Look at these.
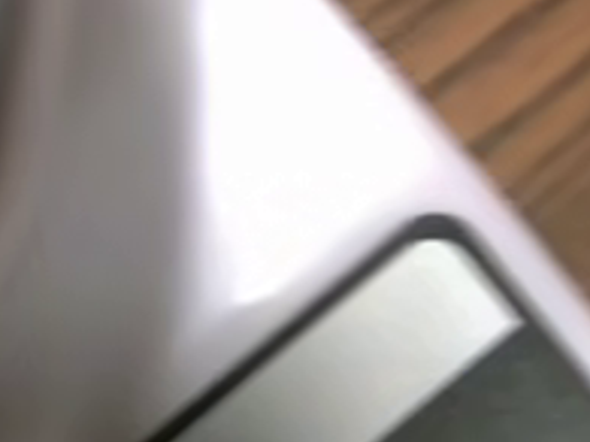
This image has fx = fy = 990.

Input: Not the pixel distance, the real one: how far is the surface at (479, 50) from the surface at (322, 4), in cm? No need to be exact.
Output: It comes to 3 cm.
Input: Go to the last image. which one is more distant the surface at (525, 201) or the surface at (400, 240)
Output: The farther one is the surface at (525, 201).
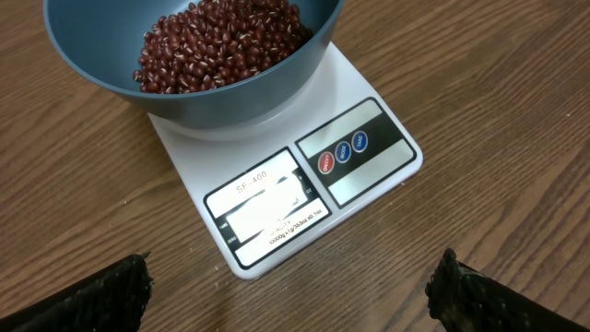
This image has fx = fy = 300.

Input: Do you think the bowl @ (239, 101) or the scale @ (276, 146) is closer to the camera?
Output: the bowl
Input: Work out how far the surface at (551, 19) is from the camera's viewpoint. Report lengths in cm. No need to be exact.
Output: 26 cm.
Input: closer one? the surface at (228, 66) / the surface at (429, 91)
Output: It's the surface at (228, 66).
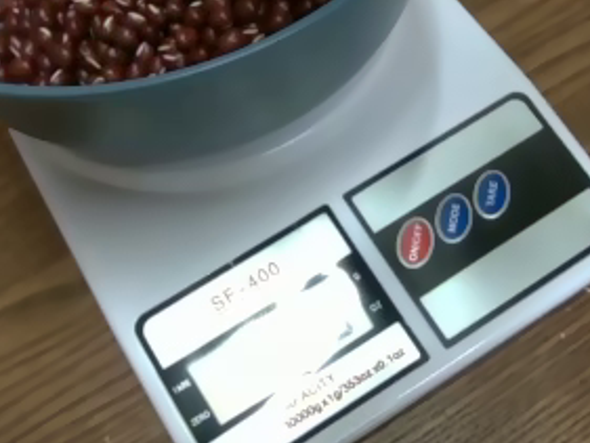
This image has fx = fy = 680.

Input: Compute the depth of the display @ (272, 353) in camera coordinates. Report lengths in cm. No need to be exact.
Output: The camera is 20 cm from the display @ (272, 353).
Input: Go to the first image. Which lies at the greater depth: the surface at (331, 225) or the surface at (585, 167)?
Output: That would be the surface at (585, 167).
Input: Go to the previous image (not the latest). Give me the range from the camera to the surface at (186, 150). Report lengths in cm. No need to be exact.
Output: Approximately 21 cm.
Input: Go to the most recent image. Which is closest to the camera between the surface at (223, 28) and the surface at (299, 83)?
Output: the surface at (299, 83)
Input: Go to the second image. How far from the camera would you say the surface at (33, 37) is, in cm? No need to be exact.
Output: It's 29 cm away.
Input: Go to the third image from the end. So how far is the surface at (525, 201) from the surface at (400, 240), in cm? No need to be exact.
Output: About 3 cm apart.
